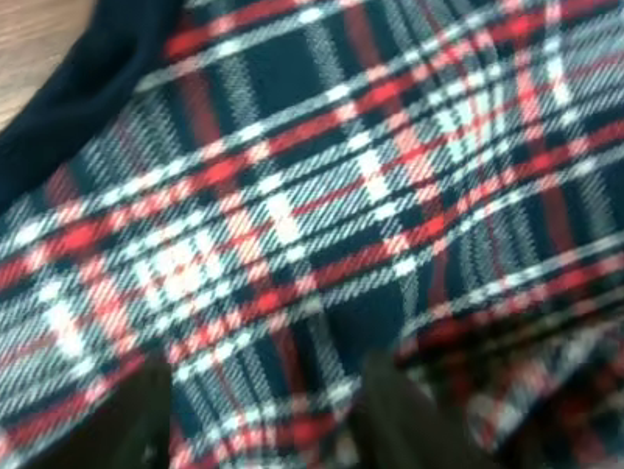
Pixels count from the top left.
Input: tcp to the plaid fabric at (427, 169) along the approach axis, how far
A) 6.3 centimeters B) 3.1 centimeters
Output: A
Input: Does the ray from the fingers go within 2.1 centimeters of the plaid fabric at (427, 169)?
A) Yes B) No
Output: B
